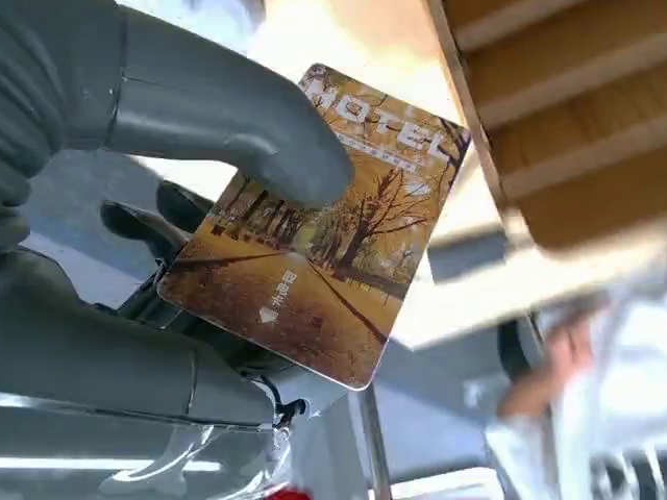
Kindly provide the distance between the spot at 285,63 and the spot at 417,97. I need it in centimetres.
Answer:
8.3 centimeters
Camera distance of the spot at 500,232? I need it in centimetres.
Answer:
40.3 centimeters
how far behind the spot at 662,220, depth-wise, is the spot at 285,63? I need it in centimetres.
Answer:
8.8 centimeters
Report the point-to-point distance between the spot at 438,285 and the spot at 372,73. I need it in centimetres.
Answer:
26.8 centimeters
